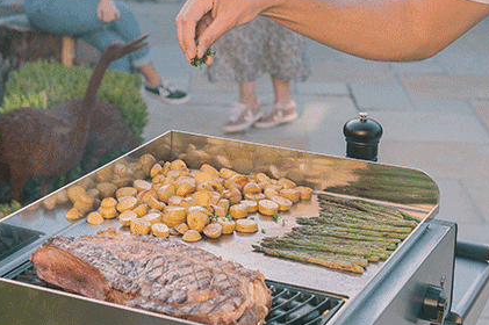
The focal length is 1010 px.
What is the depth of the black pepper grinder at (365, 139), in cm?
231.6
